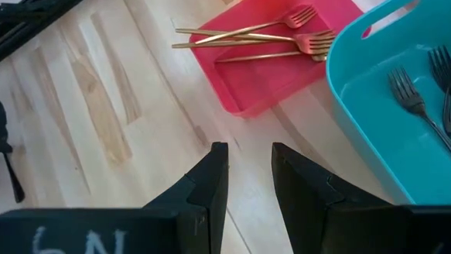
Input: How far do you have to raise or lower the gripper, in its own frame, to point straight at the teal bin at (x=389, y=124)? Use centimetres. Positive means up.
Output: -6.2
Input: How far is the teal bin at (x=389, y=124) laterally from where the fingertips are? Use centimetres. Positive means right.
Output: 17.8
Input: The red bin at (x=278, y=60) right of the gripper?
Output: yes
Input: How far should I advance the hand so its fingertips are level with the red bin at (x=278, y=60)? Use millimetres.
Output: 261
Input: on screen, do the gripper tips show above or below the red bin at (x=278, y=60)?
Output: below
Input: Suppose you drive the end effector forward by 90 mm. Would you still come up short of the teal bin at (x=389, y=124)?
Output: yes
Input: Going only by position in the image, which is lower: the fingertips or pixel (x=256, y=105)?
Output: the fingertips
